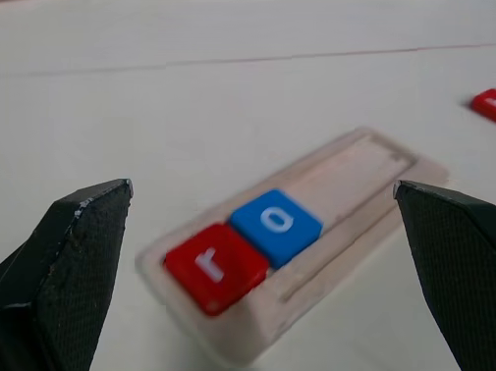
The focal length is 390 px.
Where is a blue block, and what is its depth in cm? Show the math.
Location: (275, 225)
Edges: (252, 200), (302, 250)
Size in pixels = sqrt((302 - 252)**2 + (250 - 200)**2) = 71 px
Real size ~ 3.1 cm
Depth = focal length * real size / size in pixels = 390 * 3.1 / 71 = 17.0 cm
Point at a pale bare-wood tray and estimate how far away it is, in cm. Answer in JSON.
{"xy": [341, 183], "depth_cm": 21.3}
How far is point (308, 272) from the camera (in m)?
0.166
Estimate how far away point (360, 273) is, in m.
0.168
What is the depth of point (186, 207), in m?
0.190
